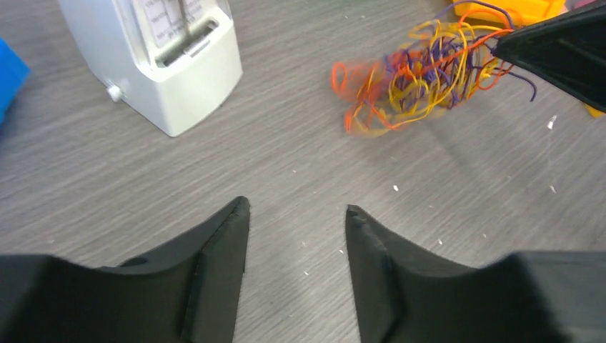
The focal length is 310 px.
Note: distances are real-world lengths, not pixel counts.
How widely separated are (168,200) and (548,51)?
0.941ft

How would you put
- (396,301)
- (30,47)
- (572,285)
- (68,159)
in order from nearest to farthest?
(572,285) < (396,301) < (68,159) < (30,47)

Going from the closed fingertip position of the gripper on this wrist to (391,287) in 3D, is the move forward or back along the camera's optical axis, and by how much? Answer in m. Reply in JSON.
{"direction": "back", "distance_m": 0.081}

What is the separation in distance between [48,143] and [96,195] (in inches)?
2.23

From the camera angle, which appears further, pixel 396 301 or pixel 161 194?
pixel 161 194

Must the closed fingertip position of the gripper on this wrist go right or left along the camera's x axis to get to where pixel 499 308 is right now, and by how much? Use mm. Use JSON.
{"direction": "right", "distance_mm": 27}

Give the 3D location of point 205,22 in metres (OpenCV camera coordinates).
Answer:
(-0.071, -0.109, 0.223)

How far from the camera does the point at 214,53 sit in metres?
0.23

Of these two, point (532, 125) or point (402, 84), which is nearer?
point (402, 84)

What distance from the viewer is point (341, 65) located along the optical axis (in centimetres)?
32.3

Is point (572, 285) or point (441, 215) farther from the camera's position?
point (441, 215)

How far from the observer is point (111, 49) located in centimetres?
20.2

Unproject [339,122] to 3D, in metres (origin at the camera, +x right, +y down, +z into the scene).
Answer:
(0.035, -0.048, 0.299)

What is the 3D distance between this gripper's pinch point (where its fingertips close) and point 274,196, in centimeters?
11.2

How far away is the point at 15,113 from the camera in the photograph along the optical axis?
0.778ft

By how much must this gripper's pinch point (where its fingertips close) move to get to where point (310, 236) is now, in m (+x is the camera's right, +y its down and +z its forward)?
(0.009, 0.034, 0.105)

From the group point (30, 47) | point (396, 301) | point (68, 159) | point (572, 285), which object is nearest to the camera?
point (572, 285)

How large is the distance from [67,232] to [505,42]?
0.34 metres

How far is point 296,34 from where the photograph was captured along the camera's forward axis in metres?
0.32

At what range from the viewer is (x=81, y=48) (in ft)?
0.79

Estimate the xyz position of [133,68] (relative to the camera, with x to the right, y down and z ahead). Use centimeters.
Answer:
(-11.2, -6.8, 20.3)

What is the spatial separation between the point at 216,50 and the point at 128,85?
0.229ft

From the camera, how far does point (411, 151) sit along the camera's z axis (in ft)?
1.00

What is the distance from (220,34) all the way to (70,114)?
14.0 cm

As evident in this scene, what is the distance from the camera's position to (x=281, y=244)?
0.812 feet

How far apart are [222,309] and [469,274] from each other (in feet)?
0.25

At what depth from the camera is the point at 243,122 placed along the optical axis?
0.908 feet
